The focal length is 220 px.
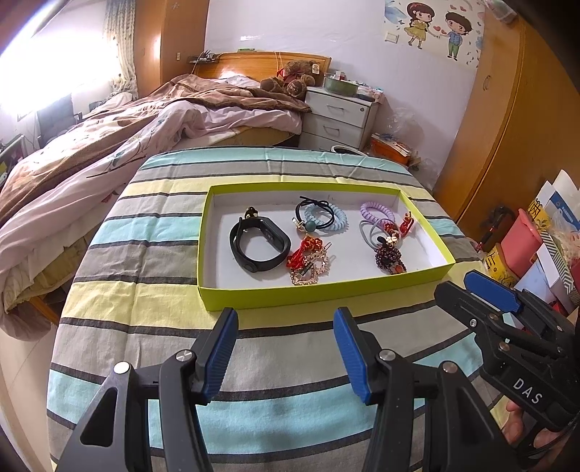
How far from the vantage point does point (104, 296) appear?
15.8 cm

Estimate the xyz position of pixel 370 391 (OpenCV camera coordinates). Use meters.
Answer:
(0.028, 0.047, 0.062)

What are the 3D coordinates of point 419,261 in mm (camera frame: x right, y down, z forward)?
(169, 9, 251)

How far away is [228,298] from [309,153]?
35.7 centimetres

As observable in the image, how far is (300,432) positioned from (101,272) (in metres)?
0.240

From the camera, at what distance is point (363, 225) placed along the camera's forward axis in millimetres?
280

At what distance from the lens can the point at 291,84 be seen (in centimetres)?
104.1

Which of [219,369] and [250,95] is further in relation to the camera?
[250,95]

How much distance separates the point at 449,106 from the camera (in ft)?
3.261

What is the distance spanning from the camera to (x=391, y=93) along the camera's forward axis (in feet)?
3.802

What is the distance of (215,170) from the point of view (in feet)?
1.114

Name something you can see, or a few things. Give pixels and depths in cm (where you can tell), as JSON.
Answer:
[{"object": "black elastic", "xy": [321, 215], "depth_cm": 28.1}, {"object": "rumpled quilt", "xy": [109, 145]}, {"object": "black wristband", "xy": [259, 244], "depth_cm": 23.5}, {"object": "wooden wardrobe", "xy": [508, 127]}, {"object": "shallow lime-green box", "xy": [319, 292], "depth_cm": 18.2}, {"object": "purple coil tie", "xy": [377, 211]}]

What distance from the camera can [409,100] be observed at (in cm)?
112.6

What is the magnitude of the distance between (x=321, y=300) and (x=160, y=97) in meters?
2.123

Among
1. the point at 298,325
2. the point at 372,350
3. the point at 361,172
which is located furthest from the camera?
the point at 361,172

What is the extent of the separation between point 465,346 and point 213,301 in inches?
10.37

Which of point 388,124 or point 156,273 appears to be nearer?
point 156,273

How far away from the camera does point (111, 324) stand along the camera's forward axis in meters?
0.144
